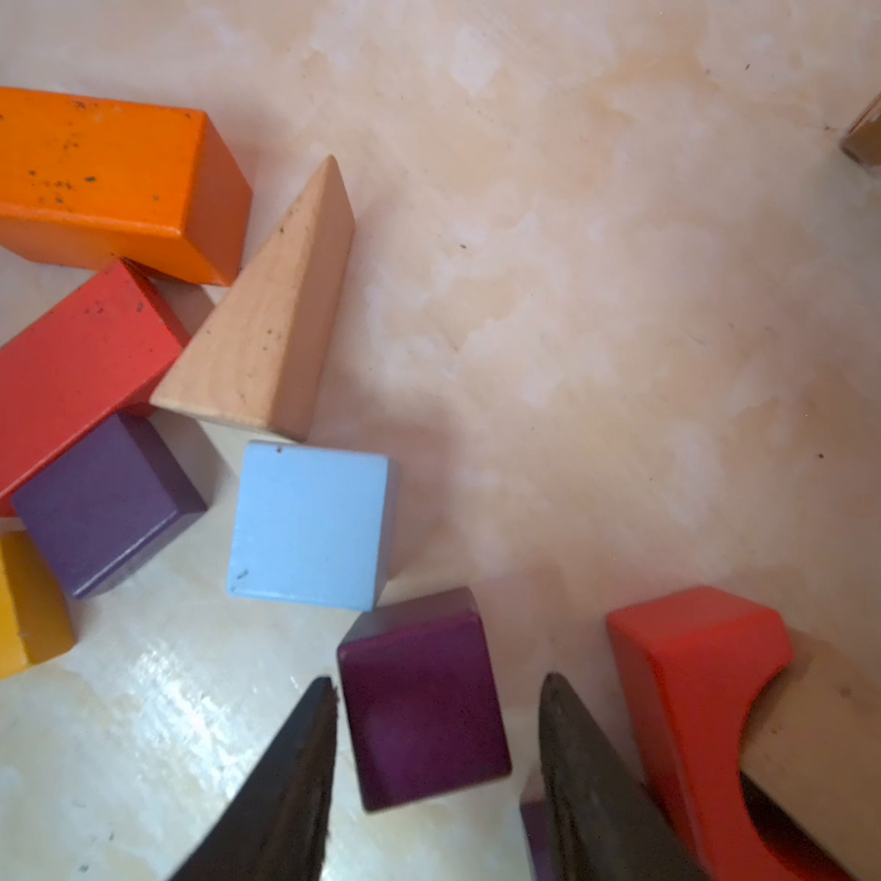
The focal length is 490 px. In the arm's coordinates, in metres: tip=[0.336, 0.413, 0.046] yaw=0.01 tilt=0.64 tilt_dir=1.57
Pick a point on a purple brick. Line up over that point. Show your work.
Purple brick: pixel (423, 702)
Where the gripper would land: (436, 705)
Error right in the image ≈ -0.003 m
Error up in the image ≈ 0.000 m
Image right, in the arm's axes = (cos(yaw), sin(yaw)) = (cos(0.01), sin(0.01)) = (1.000, 0.010)
Image up, in the arm's axes = (-sin(yaw), cos(yaw)) = (-0.010, 1.000)
Move = error right × image right + error up × image up = -0.003 × (1.000, 0.010) + 0.000 × (-0.010, 1.000) = (-0.003, 0.000) m
Target = tip + move = (0.336, 0.413) + (-0.003, 0.000) = (0.333, 0.413) m
Distance to move = √((-0.003)² + 0.000²) = 0.003 m
Already lined up (within 0.02 m)? 0.003 < 0.02, so yes
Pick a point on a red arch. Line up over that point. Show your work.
Red arch: pixel (694, 686)
Where the gripper would land: (436, 705)
Error right in the image ≈ 0.051 m
Error up in the image ≈ 0.002 m
Image right, in the arm's axes = (cos(yaw), sin(yaw)) = (cos(0.01), sin(0.01)) = (1.000, 0.010)
Image up, in the arm's axes = (-sin(yaw), cos(yaw)) = (-0.010, 1.000)
Move = error right × image right + error up × image up = 0.051 × (1.000, 0.010) + 0.002 × (-0.010, 1.000) = (0.051, 0.003) m
Target = tip + move = (0.336, 0.413) + (0.051, 0.003) = (0.387, 0.416) m
Distance to move = √(0.051² + 0.003²) = 0.051 m
Already lined up (within 0.02 m)? 0.051 ≥ 0.02, so no
